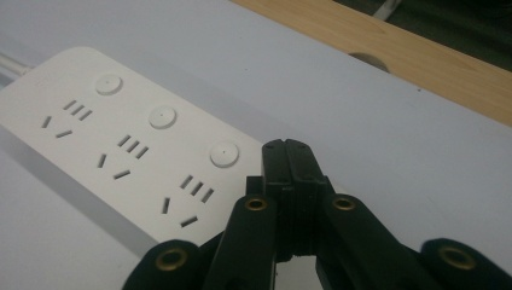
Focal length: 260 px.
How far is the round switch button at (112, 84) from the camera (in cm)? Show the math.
Actual span ≈ 1.5 cm
Opposite edges: (96, 84), (122, 84)
Span in the image = 122 - 96 = 26 px
Distance from the camera = focal length · actual span / span in the image = 260 · 1.5 / 26 = 15.0 cm
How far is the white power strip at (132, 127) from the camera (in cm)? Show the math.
Actual span ≈ 6.7 cm
Opposite edges: (91, 191), (160, 87)
Span in the image = √((160 - 91)² + (191 - 87)²) = 125 px
Distance from the camera = focal length · actual span / span in the image = 260 · 6.7 / 125 = 13.9 cm
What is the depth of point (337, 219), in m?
0.064
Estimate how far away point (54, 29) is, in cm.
21.9
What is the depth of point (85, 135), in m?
0.135
